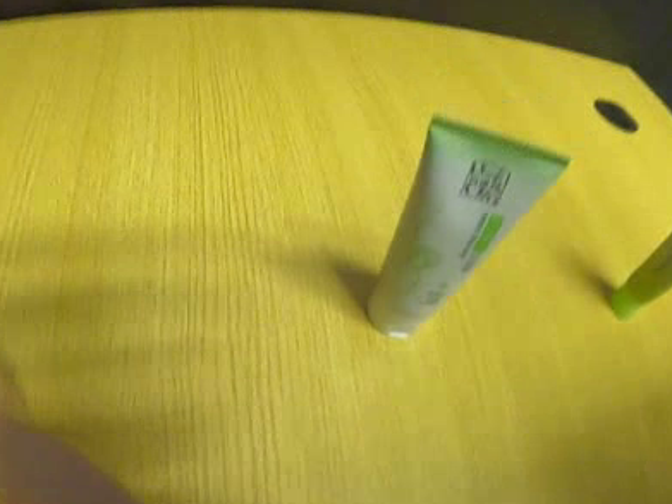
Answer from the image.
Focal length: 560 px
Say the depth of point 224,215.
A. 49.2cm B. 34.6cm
B.
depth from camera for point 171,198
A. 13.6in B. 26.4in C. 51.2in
A.
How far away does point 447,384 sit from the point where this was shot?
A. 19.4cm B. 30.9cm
B.
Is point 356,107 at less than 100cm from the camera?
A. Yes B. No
A.
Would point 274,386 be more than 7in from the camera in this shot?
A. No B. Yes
B.
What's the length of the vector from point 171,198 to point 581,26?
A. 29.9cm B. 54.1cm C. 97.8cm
B.
